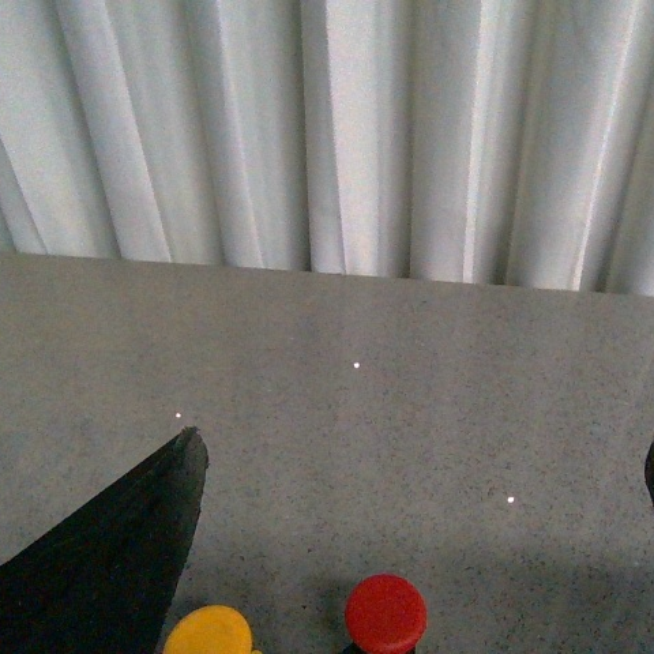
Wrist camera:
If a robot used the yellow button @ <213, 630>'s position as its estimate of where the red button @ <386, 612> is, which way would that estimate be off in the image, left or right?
left

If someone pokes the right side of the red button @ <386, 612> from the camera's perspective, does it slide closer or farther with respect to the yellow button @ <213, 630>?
closer

